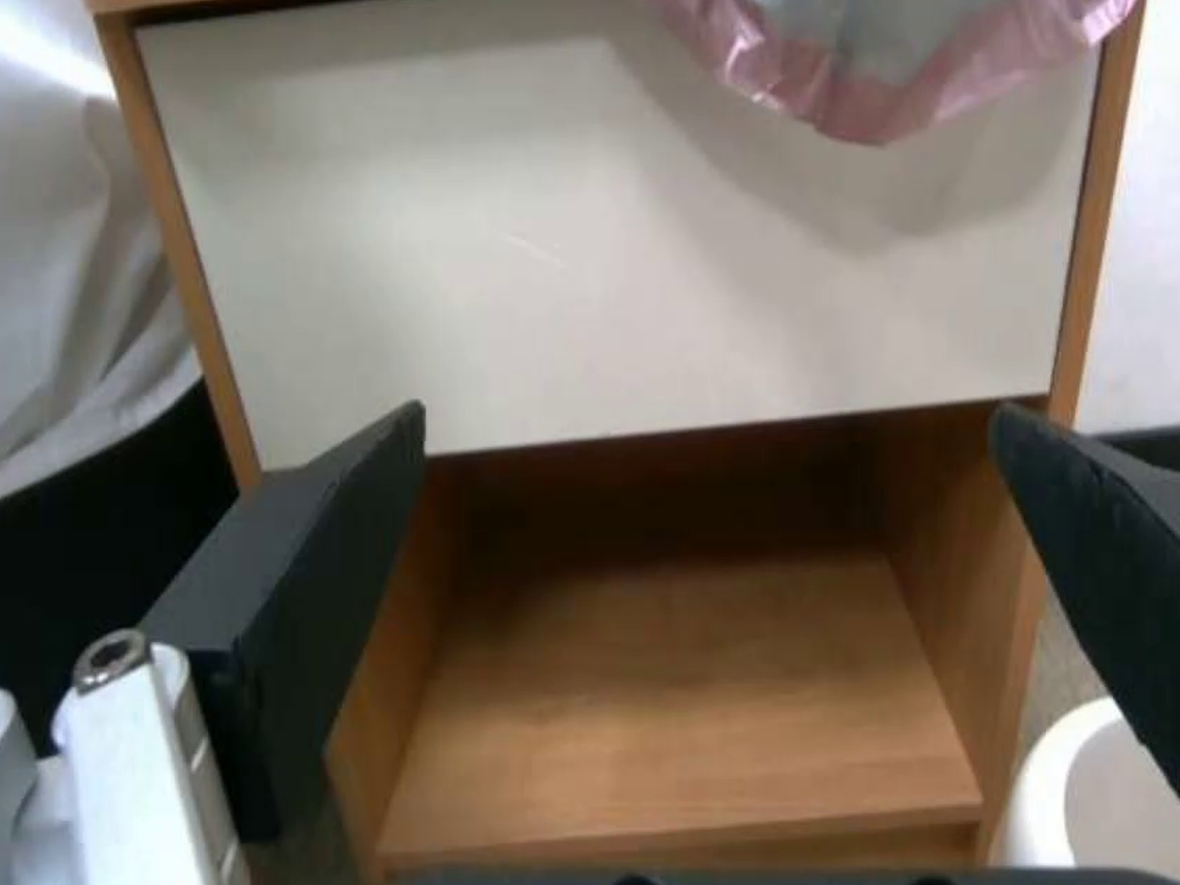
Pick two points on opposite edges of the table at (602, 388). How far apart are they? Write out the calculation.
Actual span ≈ 38.1 cm
Opposite edges: (214, 399), (1080, 375)
Span in pixels = √((1080 − 214)² + (399 − 375)²) = 866 px
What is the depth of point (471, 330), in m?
0.288
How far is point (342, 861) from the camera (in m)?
0.458
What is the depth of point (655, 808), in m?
0.429
